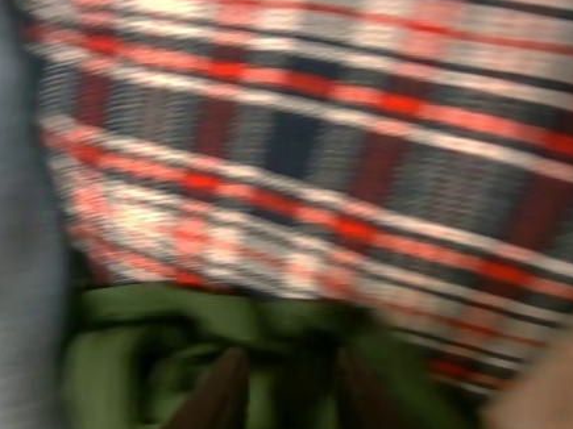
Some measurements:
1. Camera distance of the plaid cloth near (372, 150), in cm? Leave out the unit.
11.9
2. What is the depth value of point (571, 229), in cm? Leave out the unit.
11.0
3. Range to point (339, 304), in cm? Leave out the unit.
13.1
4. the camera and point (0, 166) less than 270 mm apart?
yes
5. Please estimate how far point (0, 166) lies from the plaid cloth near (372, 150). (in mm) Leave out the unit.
124
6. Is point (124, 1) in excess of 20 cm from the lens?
no
